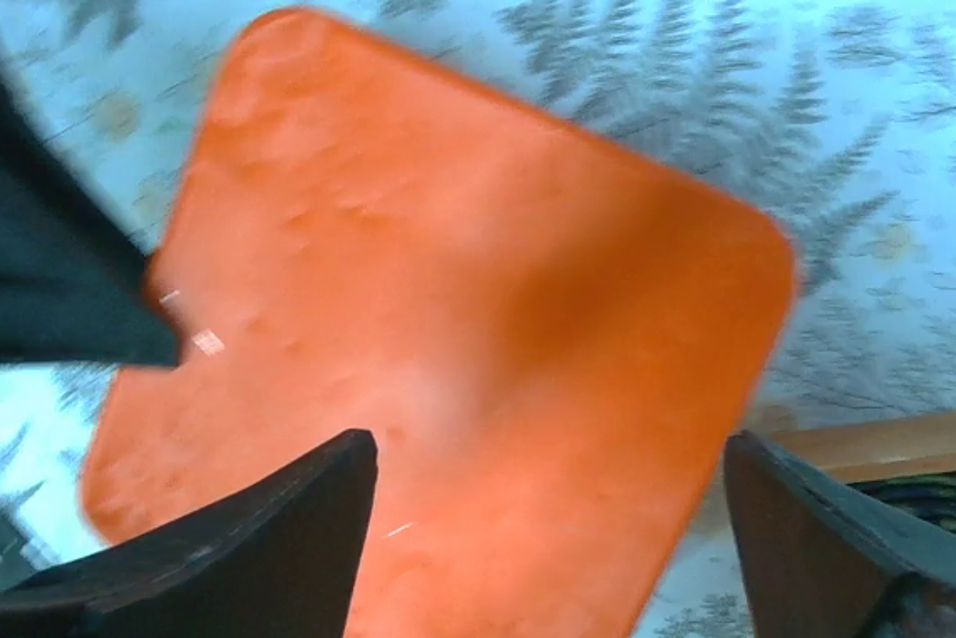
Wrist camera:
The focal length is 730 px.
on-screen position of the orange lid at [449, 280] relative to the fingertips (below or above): above
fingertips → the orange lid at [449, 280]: 0.086 meters
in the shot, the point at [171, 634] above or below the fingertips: below
